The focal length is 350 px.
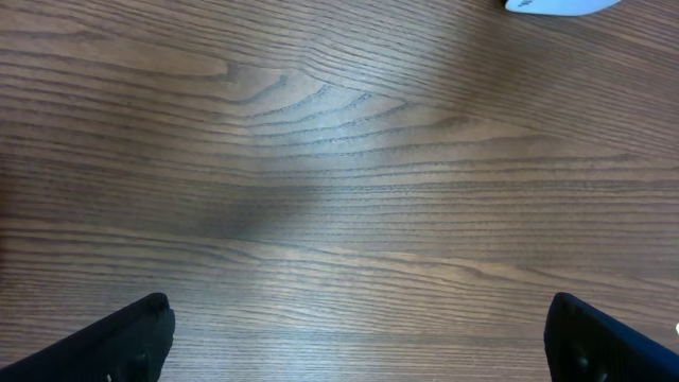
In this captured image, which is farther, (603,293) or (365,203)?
(603,293)

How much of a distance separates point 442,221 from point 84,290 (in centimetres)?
27.0

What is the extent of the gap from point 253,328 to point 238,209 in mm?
96

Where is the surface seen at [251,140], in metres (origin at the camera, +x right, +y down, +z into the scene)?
(-0.062, -0.036, 0.241)

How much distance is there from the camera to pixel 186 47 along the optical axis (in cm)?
22.1

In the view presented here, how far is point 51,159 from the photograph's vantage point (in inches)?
8.47

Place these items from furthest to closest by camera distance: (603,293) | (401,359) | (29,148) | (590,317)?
(603,293), (401,359), (29,148), (590,317)

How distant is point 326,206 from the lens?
263 millimetres

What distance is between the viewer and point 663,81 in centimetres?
31.6

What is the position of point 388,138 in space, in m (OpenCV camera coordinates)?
(0.037, -0.041, 0.264)

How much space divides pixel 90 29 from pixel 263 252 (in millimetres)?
179

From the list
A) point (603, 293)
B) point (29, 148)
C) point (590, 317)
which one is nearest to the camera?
point (590, 317)

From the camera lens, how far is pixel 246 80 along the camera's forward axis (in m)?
0.233

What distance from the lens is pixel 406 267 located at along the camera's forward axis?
28.9cm

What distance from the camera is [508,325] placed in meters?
0.326

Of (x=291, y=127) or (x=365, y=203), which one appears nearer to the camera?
(x=291, y=127)

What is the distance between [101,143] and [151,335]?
186 millimetres

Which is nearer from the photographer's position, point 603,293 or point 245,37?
point 245,37

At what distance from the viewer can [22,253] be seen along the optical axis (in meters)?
0.221

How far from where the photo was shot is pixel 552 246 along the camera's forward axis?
0.321 m

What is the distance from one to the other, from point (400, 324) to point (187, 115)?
0.236m

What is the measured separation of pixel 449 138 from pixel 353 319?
168 millimetres

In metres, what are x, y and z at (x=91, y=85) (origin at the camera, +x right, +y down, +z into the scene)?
(-0.155, -0.066, 0.213)
